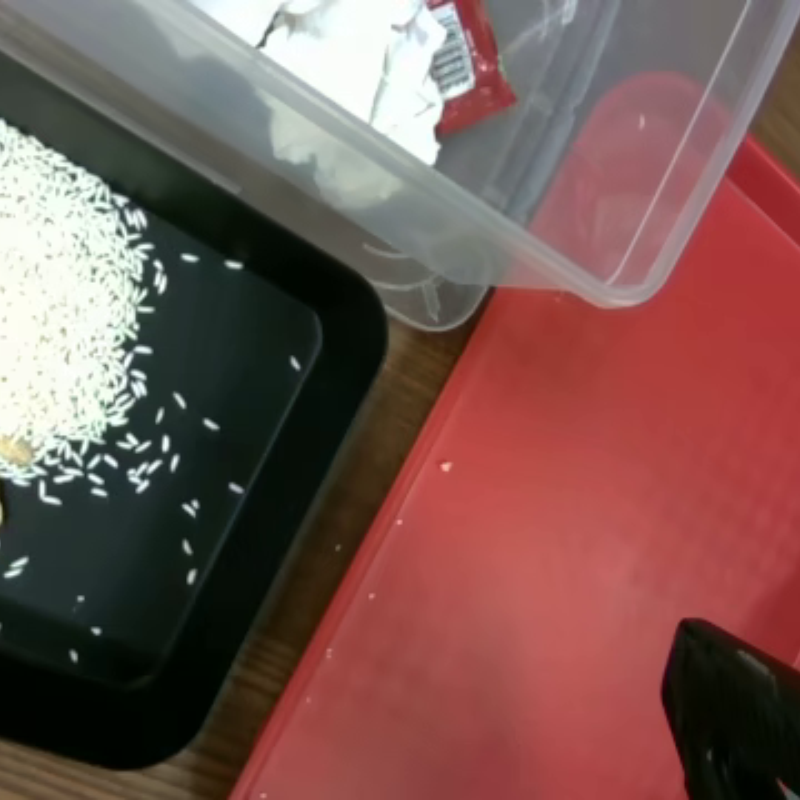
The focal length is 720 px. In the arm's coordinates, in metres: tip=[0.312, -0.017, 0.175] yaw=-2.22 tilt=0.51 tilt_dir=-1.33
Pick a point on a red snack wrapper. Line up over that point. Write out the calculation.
Red snack wrapper: pixel (476, 90)
Spot straight below the gripper: (152, 459)
Error right in the image ≈ 0.126 m
Error up in the image ≈ 0.147 m
Image right, in the arm's axes = (cos(yaw), sin(yaw)) = (cos(-2.22), sin(-2.22)) = (-0.605, -0.797)
Image up, in the arm's axes = (-sin(yaw), cos(yaw)) = (0.797, -0.605)
Move = error right × image right + error up × image up = 0.126 × (-0.605, -0.797) + 0.147 × (0.797, -0.605) = (0.041, -0.189) m
New position = tip + move = (0.312, -0.017) + (0.041, -0.189) = (0.353, -0.206) m
Length of the move = √(0.041² + (-0.189)²) = 0.193 m
Lined up before the move (within 0.02 m)? 0.193 ≥ 0.02, so no
